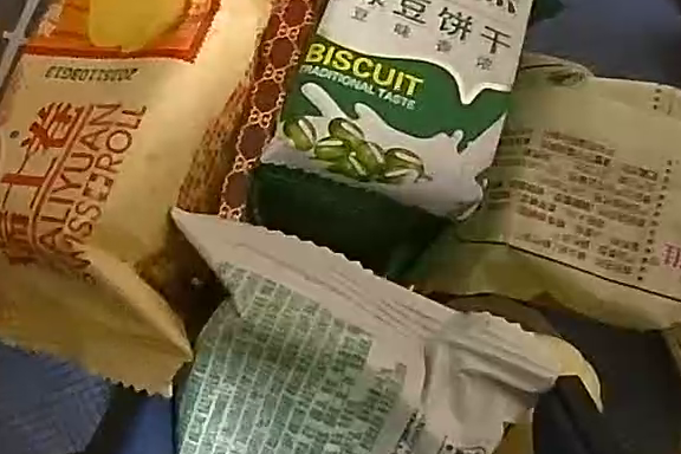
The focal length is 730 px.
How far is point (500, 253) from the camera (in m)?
0.15
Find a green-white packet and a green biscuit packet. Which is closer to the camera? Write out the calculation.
Green-white packet: at (339, 407), depth: about 11.0 cm
Green biscuit packet: at (380, 151), depth: about 13.1 cm
Comparison: 11.0 < 13.1
Answer: green-white packet
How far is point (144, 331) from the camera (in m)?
0.12
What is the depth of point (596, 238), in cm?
14.4
